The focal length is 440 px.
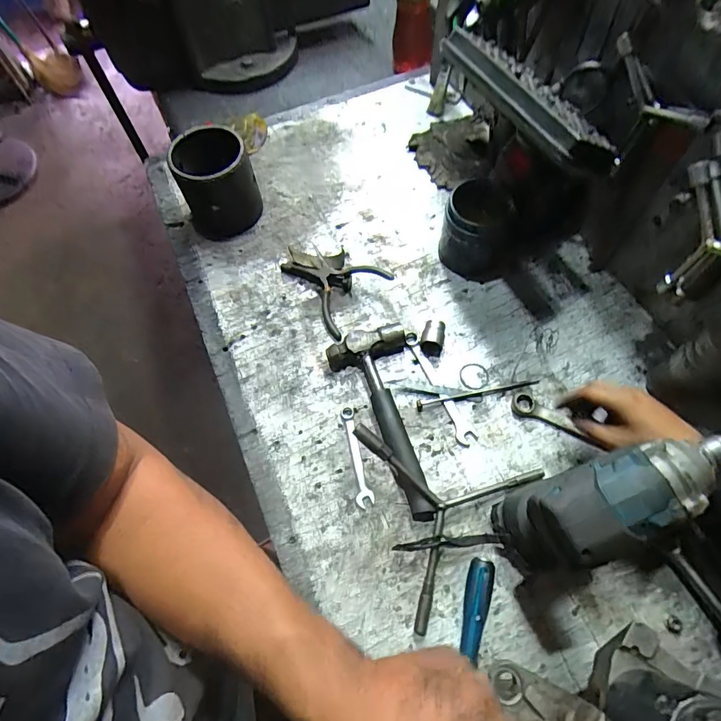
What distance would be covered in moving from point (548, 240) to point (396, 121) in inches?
14.76

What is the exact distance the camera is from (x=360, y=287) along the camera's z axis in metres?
0.65

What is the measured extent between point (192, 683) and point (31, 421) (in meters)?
0.20

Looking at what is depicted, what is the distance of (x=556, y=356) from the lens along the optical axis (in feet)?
1.96

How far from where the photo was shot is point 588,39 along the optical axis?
1.747 feet

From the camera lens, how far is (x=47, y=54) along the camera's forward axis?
5.703 ft

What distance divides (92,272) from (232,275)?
4.188 ft

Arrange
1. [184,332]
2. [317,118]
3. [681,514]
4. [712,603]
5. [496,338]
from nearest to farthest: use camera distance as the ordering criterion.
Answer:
[681,514] < [712,603] < [496,338] < [317,118] < [184,332]

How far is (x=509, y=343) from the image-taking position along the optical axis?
608 millimetres

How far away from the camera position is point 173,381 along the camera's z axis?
1.51 metres

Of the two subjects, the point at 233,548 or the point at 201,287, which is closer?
the point at 233,548

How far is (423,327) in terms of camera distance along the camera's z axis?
61.8cm

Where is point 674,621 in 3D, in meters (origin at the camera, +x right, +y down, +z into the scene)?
(0.328, 0.273, 0.456)

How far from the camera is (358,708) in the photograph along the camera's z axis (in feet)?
0.87

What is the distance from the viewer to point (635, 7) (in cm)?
46.4

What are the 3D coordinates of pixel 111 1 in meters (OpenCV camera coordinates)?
(-0.393, -0.565, 0.710)

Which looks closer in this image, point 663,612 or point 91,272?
point 663,612

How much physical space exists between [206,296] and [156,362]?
987mm

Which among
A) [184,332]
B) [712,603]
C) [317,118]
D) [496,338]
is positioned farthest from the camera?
[184,332]

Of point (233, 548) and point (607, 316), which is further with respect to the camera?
point (607, 316)

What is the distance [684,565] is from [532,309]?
352mm

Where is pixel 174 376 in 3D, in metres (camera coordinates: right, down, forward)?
(-0.629, 0.055, 1.504)

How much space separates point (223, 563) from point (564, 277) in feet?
1.92
